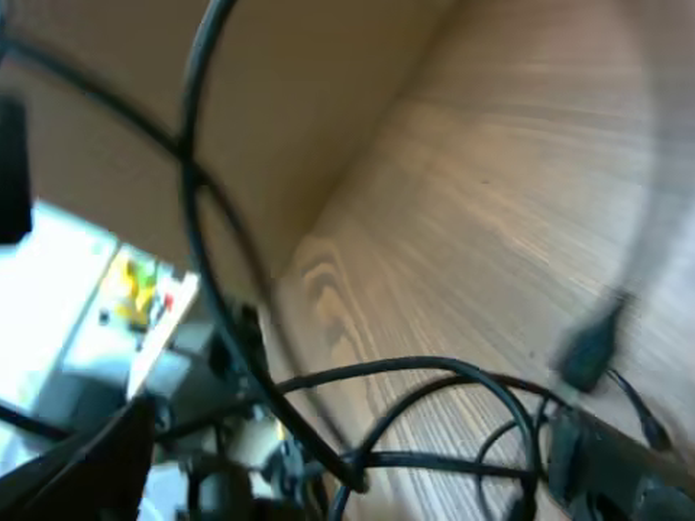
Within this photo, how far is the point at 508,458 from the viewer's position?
372 millimetres

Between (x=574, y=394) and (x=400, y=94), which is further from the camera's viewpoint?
(x=400, y=94)

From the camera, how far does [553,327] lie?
15.27 inches

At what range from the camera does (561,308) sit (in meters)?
0.39

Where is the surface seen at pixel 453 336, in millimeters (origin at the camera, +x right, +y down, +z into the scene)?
(110, 78, 481)

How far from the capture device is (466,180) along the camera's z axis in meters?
0.58

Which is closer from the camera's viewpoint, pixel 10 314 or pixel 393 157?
pixel 393 157

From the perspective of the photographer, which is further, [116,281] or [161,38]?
[116,281]

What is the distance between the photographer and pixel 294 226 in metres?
0.93

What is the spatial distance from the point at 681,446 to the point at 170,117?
792mm

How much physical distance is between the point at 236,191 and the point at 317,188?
152mm

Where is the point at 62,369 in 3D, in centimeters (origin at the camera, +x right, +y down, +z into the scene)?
(-153.1, 58.9, 254.8)

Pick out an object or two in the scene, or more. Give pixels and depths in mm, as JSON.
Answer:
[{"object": "small plug", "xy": [592, 343], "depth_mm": 353}]

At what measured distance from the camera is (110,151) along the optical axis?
78.3cm

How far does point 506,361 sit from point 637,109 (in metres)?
0.25

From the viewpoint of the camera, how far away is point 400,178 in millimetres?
721

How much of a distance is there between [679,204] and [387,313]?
1.114 ft

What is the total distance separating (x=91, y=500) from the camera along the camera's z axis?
7.6 cm
